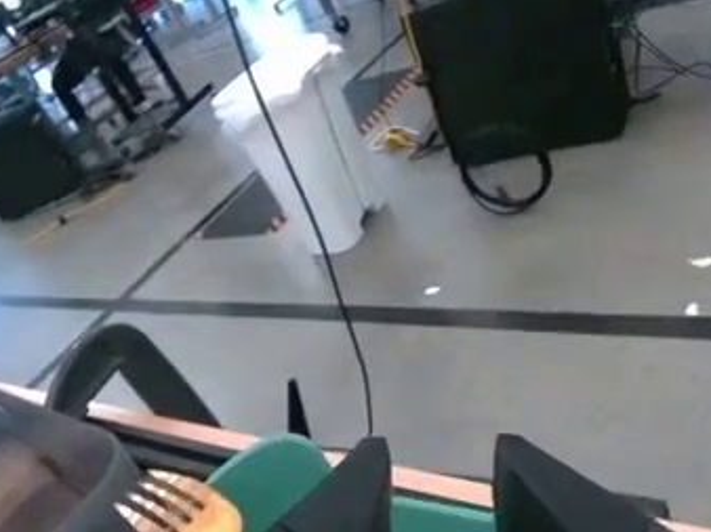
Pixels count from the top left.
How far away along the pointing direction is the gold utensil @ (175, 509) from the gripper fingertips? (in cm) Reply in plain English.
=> Still 11.4 centimeters.
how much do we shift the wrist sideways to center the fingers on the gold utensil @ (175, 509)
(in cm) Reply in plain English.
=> I'd say 8.6 centimeters to the left.
